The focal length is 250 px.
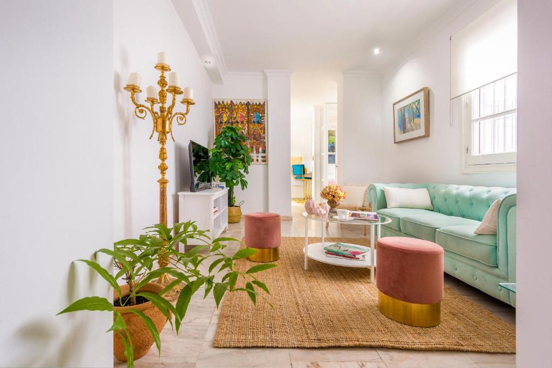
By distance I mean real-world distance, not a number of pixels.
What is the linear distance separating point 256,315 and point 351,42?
3970mm

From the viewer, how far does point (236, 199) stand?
16.5 feet

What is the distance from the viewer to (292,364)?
44.4 inches

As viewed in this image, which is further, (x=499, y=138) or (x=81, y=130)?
(x=499, y=138)

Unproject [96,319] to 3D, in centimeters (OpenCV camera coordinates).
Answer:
(-44, 33, 61)

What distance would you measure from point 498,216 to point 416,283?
74 centimetres

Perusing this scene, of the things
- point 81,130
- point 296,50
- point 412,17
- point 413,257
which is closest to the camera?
point 81,130

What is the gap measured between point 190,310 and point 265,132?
12.7 feet

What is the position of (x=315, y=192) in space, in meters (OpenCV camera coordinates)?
(1.13, 0.23, 7.22)

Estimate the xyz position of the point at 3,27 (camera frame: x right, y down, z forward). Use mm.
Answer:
(-428, -246, 392)

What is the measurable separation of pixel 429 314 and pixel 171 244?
4.64 feet

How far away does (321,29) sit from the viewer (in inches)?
137

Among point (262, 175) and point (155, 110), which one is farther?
point (262, 175)

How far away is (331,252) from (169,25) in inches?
108

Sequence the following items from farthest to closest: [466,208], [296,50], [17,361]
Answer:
[296,50], [466,208], [17,361]

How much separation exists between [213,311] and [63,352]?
3.83 feet

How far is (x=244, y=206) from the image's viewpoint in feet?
16.4

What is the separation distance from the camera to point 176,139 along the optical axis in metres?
2.78

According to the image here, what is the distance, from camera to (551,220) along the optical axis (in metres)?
0.52

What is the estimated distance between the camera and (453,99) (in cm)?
311

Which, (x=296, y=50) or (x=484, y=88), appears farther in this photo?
(x=296, y=50)

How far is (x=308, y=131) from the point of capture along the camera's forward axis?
29.1ft

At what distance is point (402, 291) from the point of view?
4.57 ft
